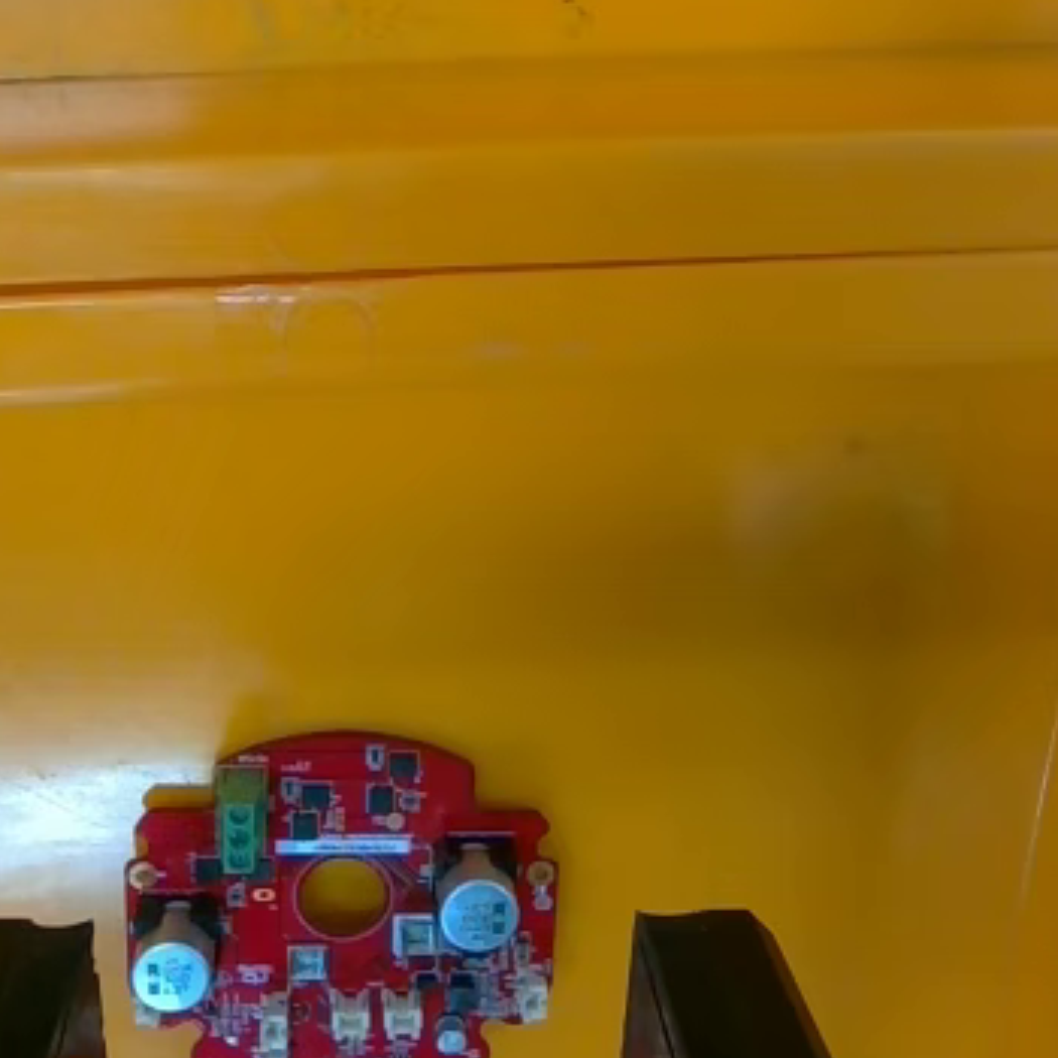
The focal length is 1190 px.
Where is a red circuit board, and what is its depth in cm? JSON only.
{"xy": [343, 920], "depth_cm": 25.3}
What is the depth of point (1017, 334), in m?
0.15
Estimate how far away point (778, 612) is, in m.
0.24
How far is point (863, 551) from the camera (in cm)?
23.6
